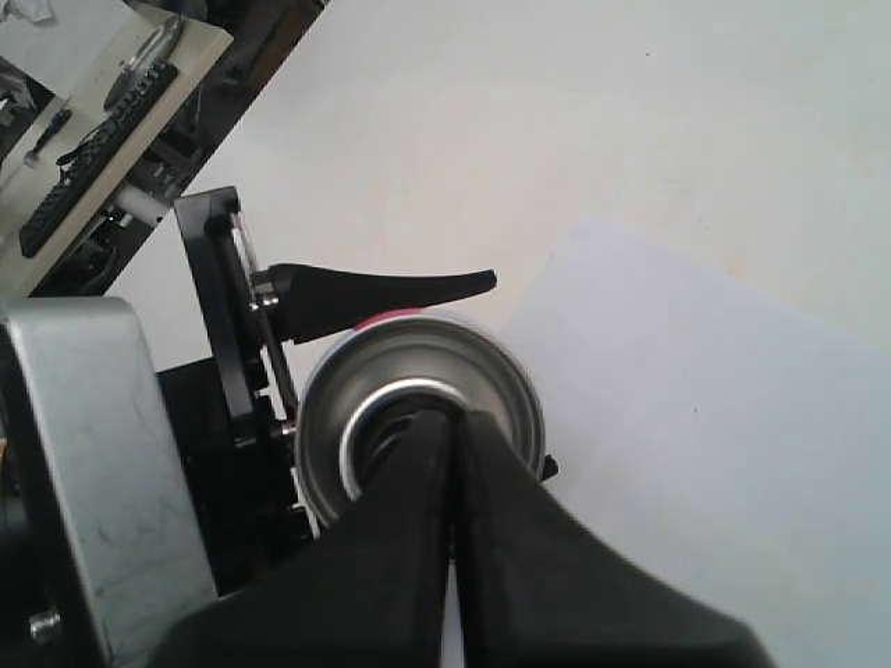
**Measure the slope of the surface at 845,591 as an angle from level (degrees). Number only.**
1

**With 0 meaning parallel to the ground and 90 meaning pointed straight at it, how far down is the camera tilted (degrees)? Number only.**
39

